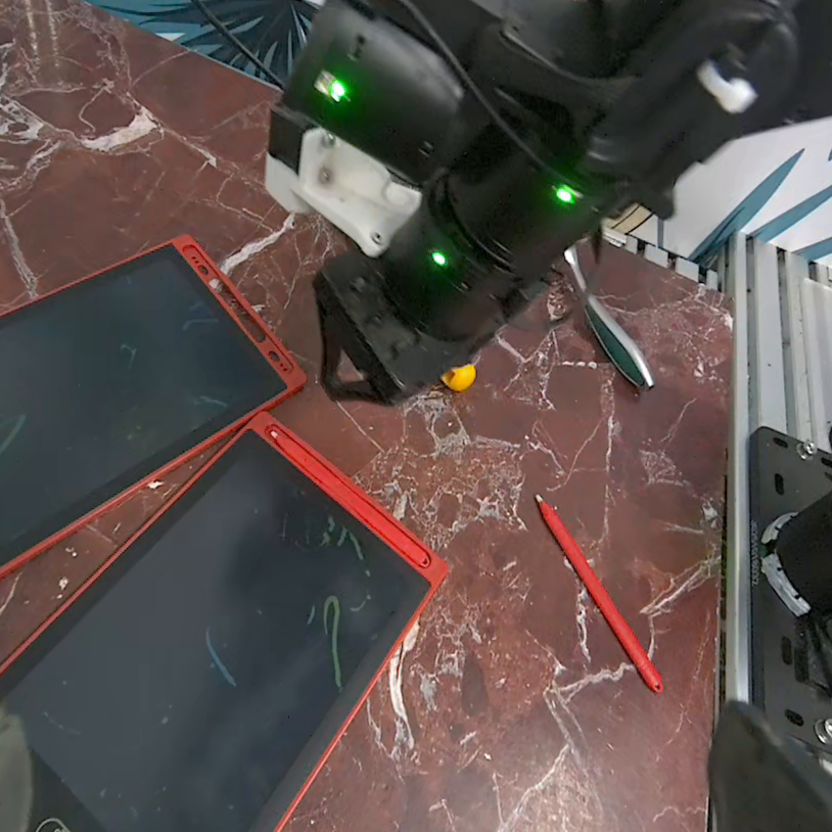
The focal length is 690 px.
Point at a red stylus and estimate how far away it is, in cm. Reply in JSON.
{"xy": [569, 547], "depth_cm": 42.1}
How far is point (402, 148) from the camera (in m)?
0.235
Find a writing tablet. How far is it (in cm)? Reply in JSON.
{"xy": [188, 688], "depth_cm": 33.5}
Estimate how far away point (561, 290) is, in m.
0.554
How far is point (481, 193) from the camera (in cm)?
25.4
